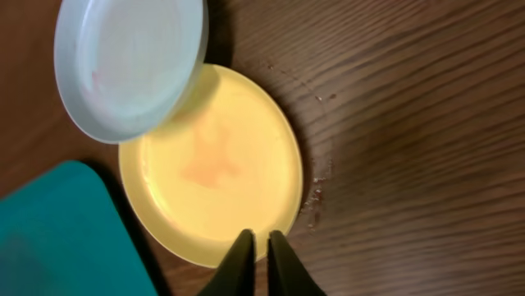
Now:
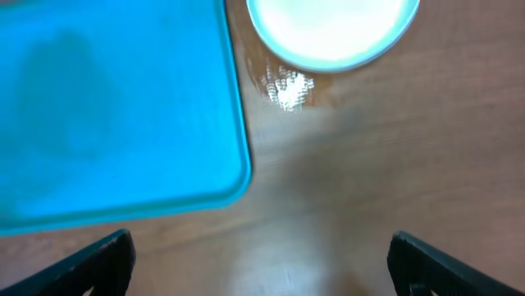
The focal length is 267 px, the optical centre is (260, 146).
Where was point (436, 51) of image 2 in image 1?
[363, 212]
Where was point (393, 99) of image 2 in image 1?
[325, 275]
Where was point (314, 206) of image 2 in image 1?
out of view
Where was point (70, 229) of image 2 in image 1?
out of view
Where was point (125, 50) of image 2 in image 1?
[60, 246]
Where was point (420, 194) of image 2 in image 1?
out of view
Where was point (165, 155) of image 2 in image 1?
out of view
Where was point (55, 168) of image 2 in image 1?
out of view
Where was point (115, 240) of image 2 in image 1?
on the gripper
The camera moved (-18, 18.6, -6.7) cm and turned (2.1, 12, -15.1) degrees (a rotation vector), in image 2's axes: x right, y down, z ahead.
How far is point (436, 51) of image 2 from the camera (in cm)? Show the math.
In image 1: (363, 212)
Lens distortion: small
Without the rotation = (363, 212) rotated by (-2.1, -12, 15.1) degrees = (283, 235)
Parallax in y = 235 - 51 = 184 px
Pixels from centre = 235 - 146 = 89 px
Depth = (focal length · move down - pixels from centre · move ahead) / parallax = (267 · 18.6 - 89 · (-6.7)) / 184 = (4966.2 - (-596.3)) / 184 = 5562.5 / 184 = 30.2 cm
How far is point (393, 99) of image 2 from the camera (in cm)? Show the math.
In image 1: (325, 275)
Lens distortion: small
Without the rotation = (325, 275) rotated by (-2.1, -12, 15.1) degrees = (232, 290)
Parallax in y = 290 - 99 = 191 px
Pixels from centre = 290 - 146 = 144 px
Depth = (focal length · move down - pixels from centre · move ahead) / parallax = (267 · 18.6 - 144 · (-6.7)) / 191 = (4966.2 - (-964.8)) / 191 = 5931 / 191 = 31.1 cm
